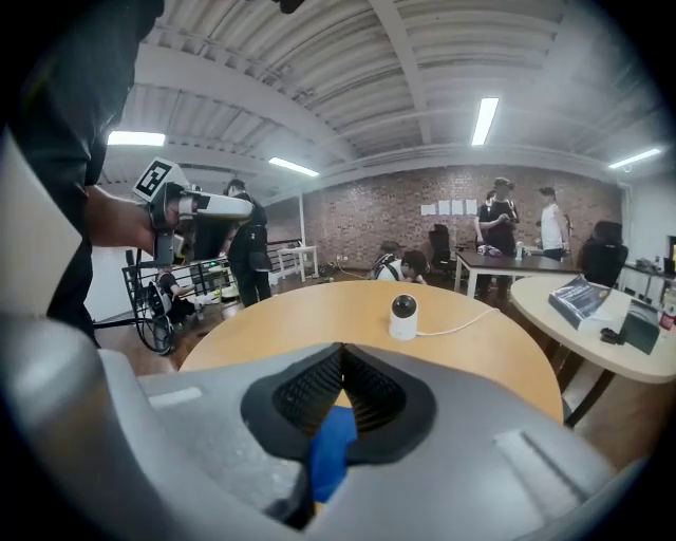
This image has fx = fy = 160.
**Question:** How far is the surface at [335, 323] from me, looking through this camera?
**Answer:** 0.49 meters

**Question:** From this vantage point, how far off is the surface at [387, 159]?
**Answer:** 2.77 meters

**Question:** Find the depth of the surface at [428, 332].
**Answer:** 0.39 meters

